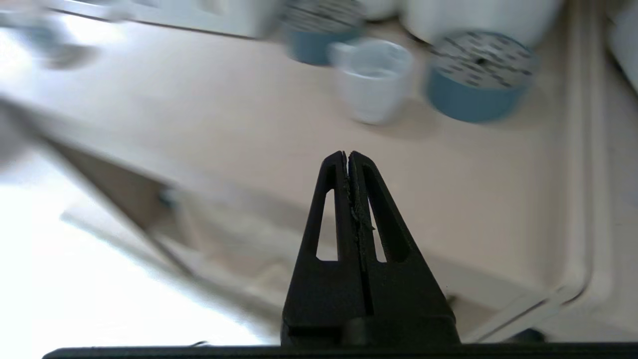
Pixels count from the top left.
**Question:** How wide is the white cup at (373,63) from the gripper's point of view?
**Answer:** 8.0 cm

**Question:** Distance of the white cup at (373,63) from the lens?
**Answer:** 38.4 cm

